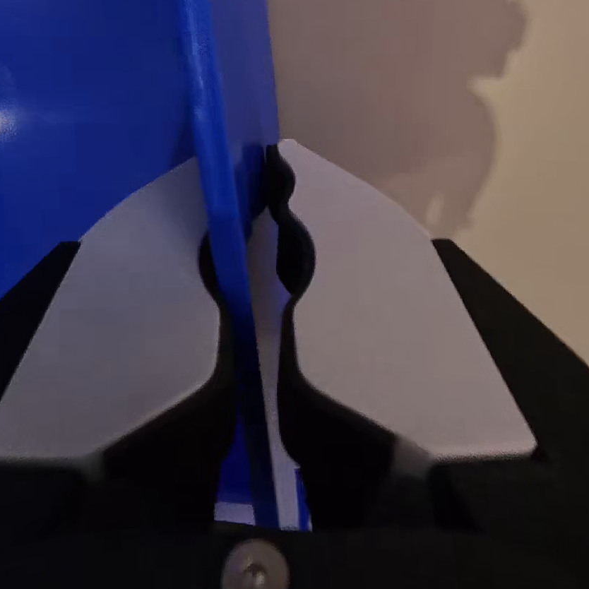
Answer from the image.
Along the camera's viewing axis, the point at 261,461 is 4.7 inches out.
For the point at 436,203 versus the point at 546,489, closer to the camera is the point at 546,489.
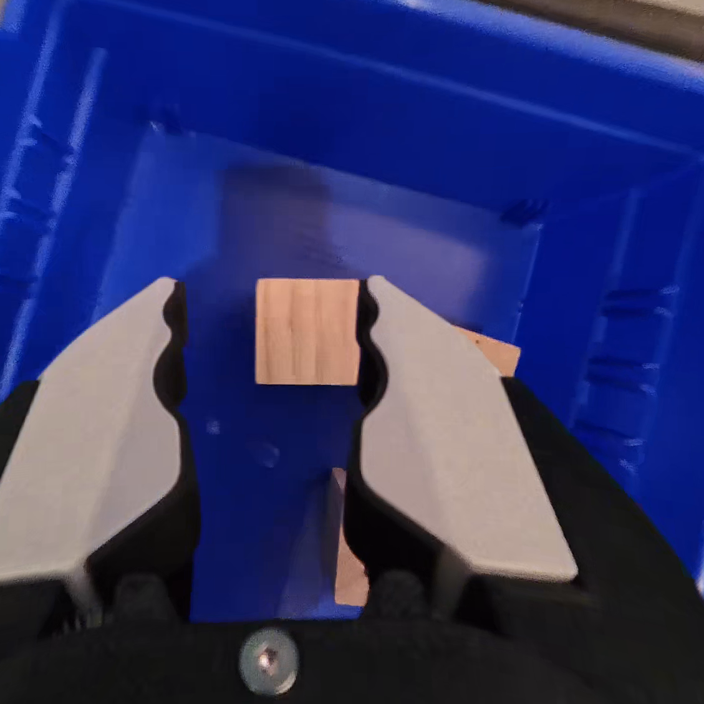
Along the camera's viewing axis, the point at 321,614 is 9.0 inches out.
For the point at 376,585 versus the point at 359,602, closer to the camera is the point at 376,585.
